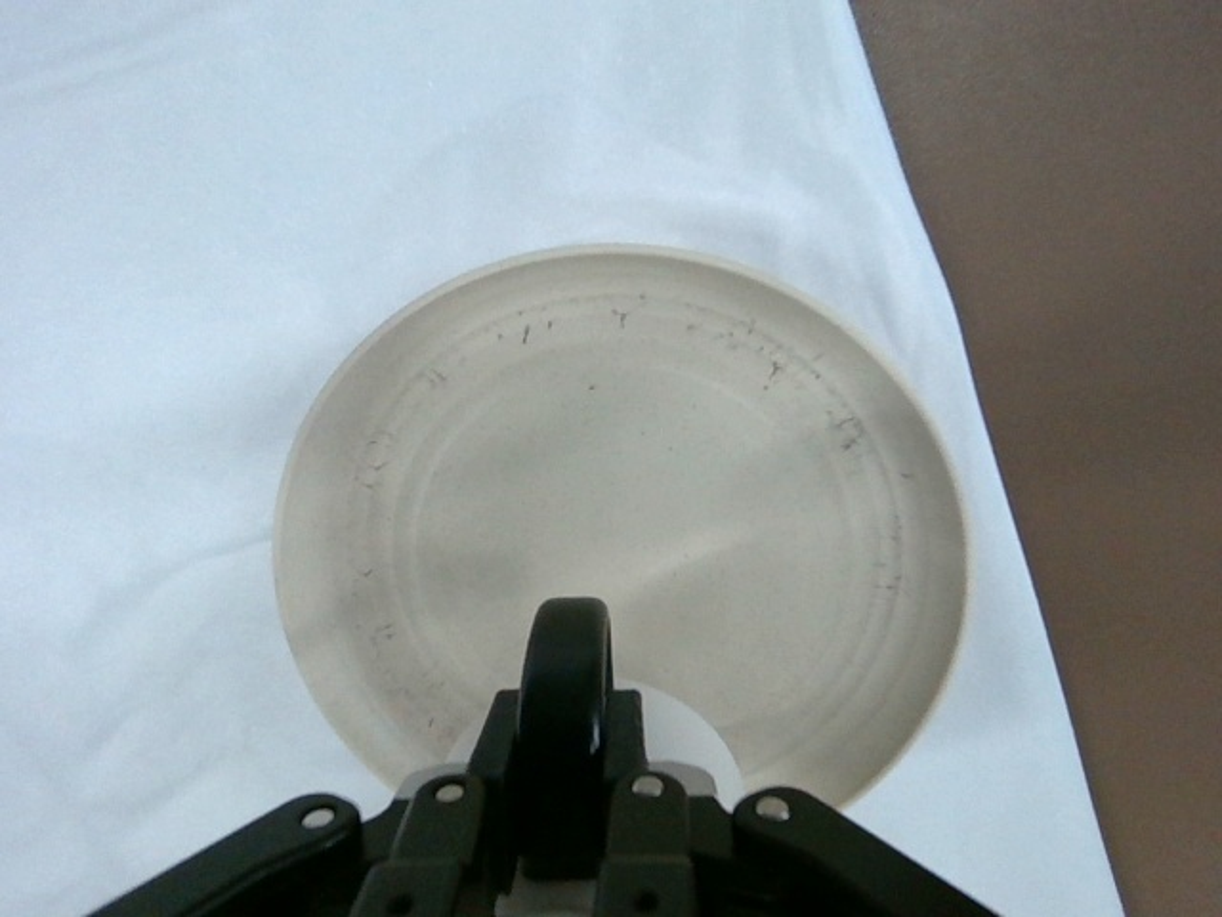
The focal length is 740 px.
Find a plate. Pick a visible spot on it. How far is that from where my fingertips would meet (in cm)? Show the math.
Where the fingertips would meet: at (567, 730), depth ≈ 16.4 cm
Plate: at (652, 430), depth ≈ 24.8 cm
Ahead = object depth - fingertip depth = 24.8 - 16.4 = 8.4 cm
Right of the fingertips ≈ 2.3 cm
Down from the fingertips ≈ -7.0 cm
Straight-line distance = sqrt(ahead^2 + right^2 + down^2) = sqrt(8.4^2 + 2.3^2 + (-7.0)^2) = 11.2 cm
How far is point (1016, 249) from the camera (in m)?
0.229
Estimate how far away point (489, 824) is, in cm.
11.6
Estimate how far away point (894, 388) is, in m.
0.240
